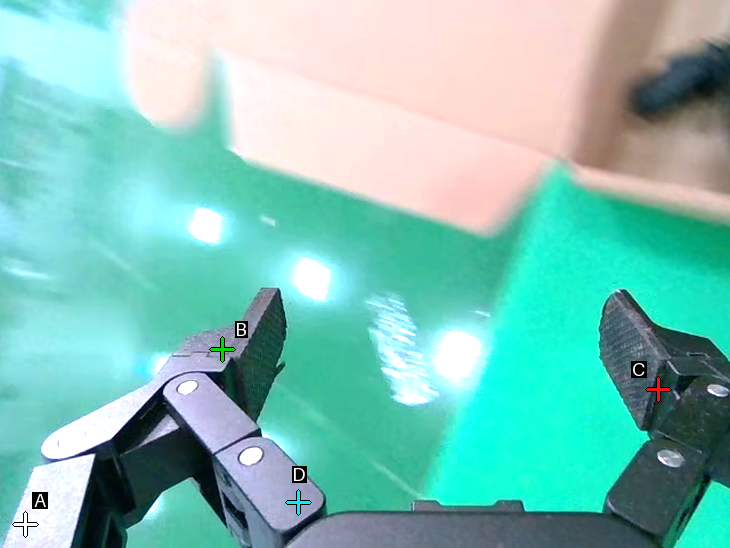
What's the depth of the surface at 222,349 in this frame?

12.3 cm

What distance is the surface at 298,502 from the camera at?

7.8 cm

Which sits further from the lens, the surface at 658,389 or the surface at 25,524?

The surface at 658,389

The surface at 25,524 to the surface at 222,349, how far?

5.0 cm

